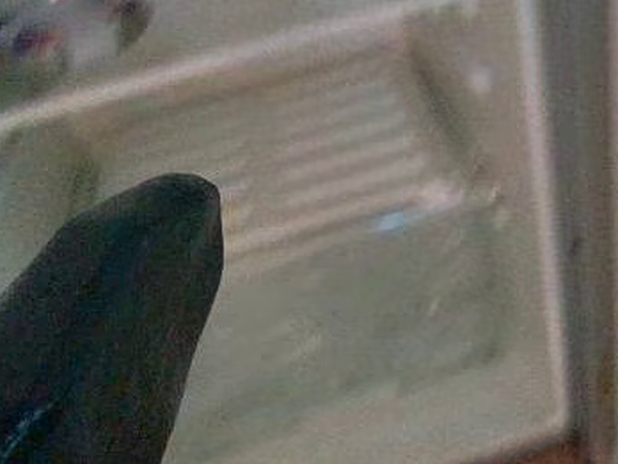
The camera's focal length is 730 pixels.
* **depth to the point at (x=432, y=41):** 627 mm
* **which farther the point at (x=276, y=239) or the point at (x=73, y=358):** the point at (x=276, y=239)
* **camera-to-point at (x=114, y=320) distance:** 71 mm
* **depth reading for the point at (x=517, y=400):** 685 mm
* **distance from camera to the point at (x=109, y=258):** 75 mm
